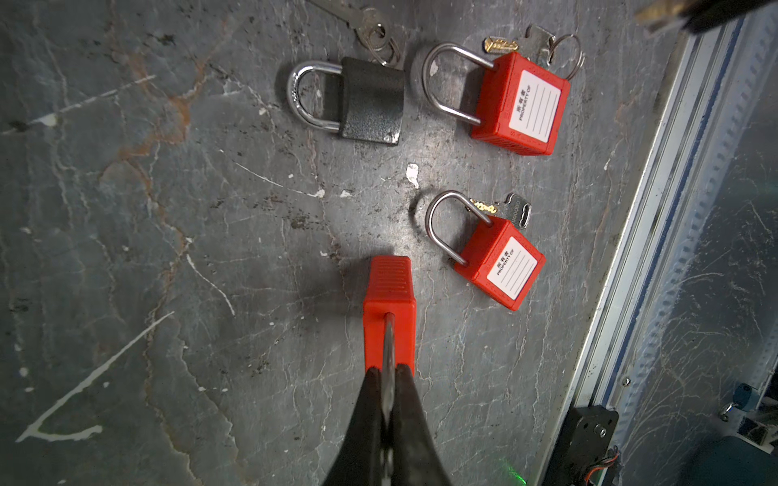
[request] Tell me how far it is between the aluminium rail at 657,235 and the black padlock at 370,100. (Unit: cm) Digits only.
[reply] 29.3
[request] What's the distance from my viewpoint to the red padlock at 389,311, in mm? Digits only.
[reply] 104
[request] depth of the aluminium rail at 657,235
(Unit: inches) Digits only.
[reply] 9.9
